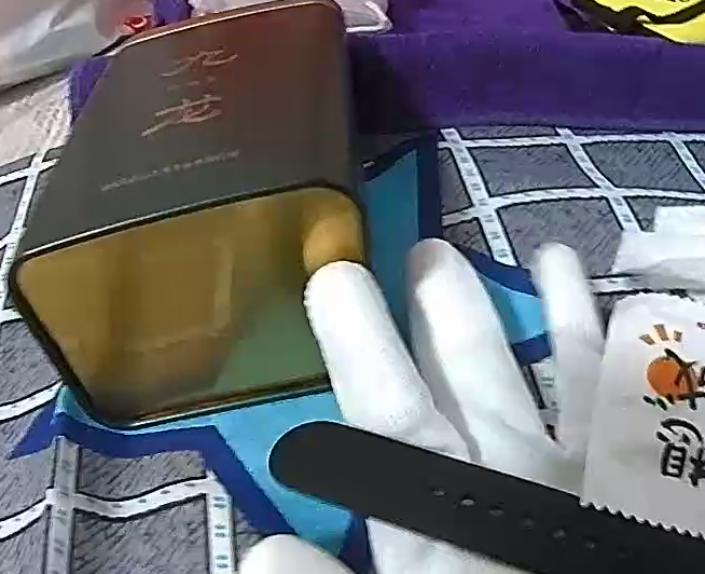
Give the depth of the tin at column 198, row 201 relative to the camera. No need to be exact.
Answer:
0.13 m.
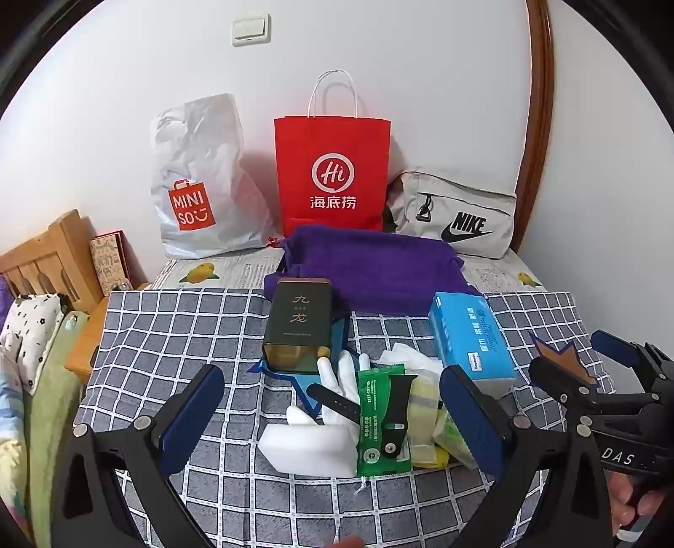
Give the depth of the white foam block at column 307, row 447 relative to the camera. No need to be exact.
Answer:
0.19 m.
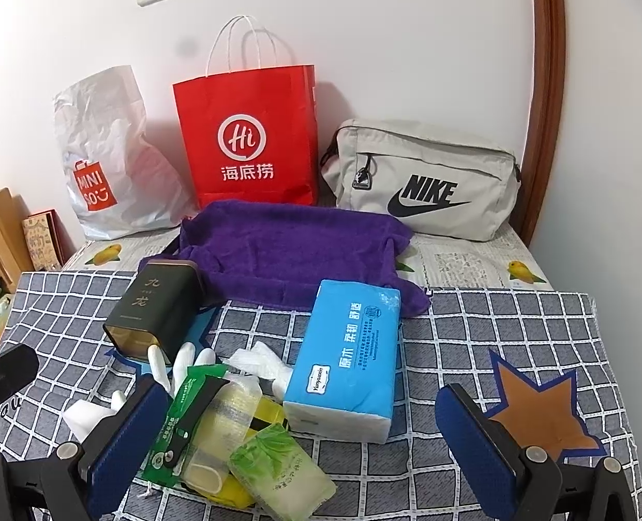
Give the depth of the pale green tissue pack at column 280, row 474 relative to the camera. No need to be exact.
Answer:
0.19 m.
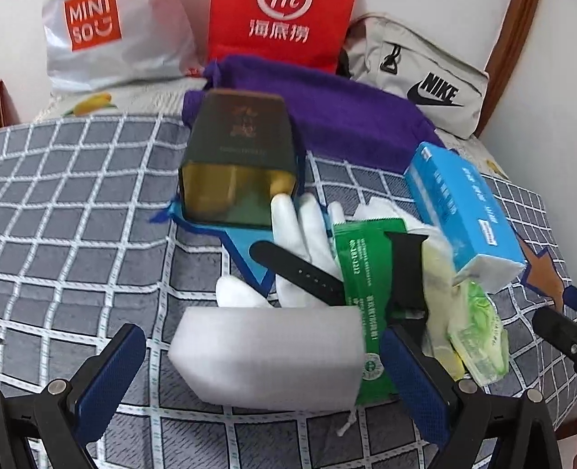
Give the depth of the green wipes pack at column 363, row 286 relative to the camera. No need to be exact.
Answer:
0.17 m.
